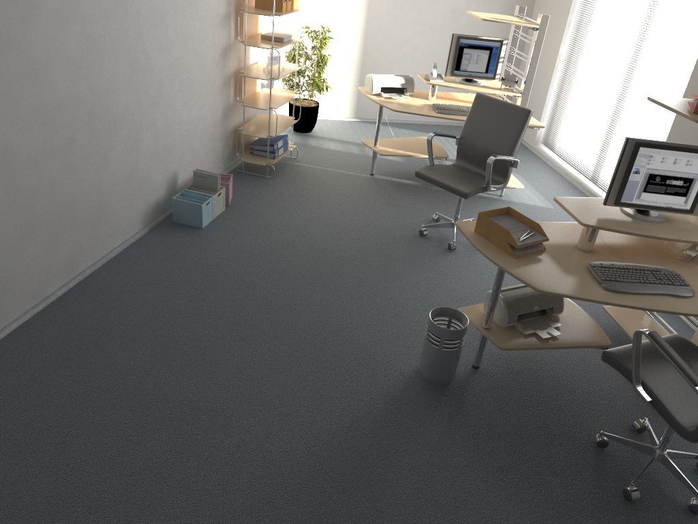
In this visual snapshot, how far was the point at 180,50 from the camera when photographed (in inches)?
169

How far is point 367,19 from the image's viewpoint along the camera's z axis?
669 centimetres

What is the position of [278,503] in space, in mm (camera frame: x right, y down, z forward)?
(-293, 1000, 2509)

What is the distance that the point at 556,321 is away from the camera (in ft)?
11.1

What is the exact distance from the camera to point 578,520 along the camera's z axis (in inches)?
102

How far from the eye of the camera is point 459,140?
474 cm

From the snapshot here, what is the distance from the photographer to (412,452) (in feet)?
9.28

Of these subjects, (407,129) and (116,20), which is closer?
(116,20)

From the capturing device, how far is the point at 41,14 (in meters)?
3.00

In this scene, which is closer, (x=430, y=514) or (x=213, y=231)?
(x=430, y=514)

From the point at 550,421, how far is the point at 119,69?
319cm

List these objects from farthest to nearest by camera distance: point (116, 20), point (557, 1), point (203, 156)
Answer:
point (557, 1) > point (203, 156) > point (116, 20)

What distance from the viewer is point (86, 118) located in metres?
3.49

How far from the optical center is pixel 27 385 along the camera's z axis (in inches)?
116

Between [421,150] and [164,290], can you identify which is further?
[421,150]

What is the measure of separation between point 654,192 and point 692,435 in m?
1.33

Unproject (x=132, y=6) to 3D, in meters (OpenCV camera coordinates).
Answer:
(-1.31, -1.54, 3.66)

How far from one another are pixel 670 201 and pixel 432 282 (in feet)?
5.11

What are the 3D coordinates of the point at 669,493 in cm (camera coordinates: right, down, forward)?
(147, 106, 277)

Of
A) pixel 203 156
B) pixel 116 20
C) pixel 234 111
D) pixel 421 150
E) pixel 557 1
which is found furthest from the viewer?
pixel 557 1

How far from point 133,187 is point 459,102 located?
3.07 meters

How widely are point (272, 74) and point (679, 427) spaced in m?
4.04

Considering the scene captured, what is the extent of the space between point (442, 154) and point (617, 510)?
12.0 ft
